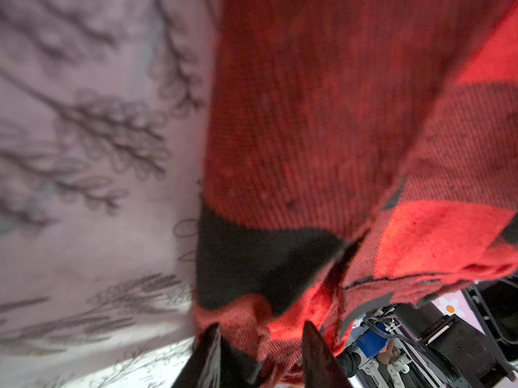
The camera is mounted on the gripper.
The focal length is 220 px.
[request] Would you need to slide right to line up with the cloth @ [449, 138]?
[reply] yes
